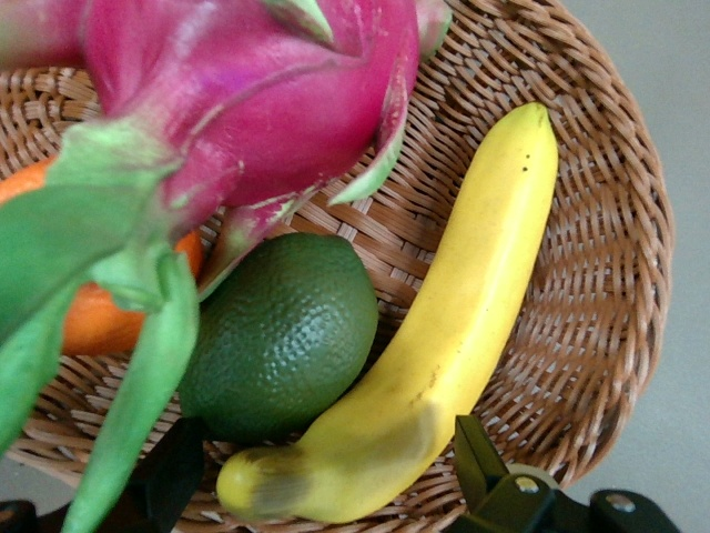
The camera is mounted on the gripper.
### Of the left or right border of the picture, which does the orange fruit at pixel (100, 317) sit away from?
Right

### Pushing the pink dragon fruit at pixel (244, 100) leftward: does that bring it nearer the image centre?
No

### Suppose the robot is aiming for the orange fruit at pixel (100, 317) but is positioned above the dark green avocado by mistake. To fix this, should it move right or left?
Left

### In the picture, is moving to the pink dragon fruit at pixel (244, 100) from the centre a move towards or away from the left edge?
Towards

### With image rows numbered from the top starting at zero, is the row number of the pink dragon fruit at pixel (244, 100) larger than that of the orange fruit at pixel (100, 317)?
No

